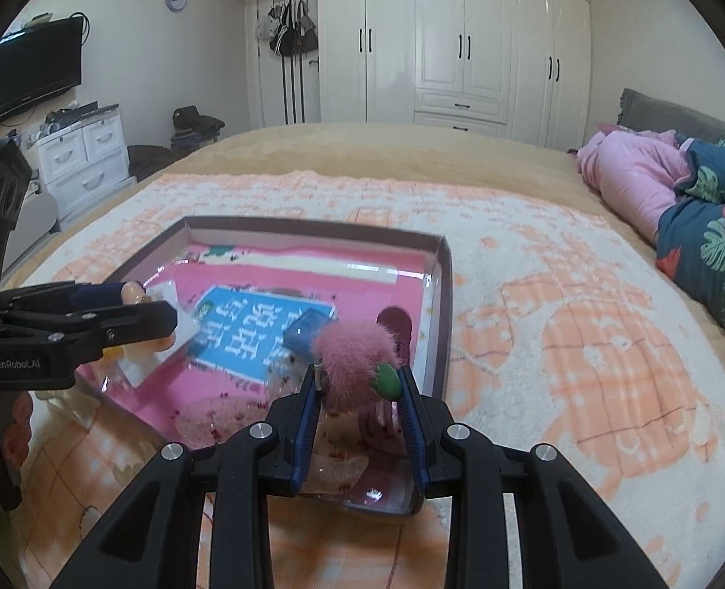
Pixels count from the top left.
Which of the orange-and-white blanket at (581, 331) and the spot at (229, 85) is at the front, depth-wise? Reply in plain English. Answer: The orange-and-white blanket at (581, 331) and the spot at (229, 85) differ in depth, and the closer of them is the orange-and-white blanket at (581, 331).
Measure how far the orange-and-white blanket at (581, 331) and the spot at (407, 120) are from each other. Reply in plain English. Answer: The vector from the orange-and-white blanket at (581, 331) to the spot at (407, 120) has a length of 245.8 centimeters.
What depth does the camera see the pink fluffy pompom hair clip at (355, 358) at? Reply in plain English. Answer: By my estimate, the pink fluffy pompom hair clip at (355, 358) is 9.9 centimeters from the camera.
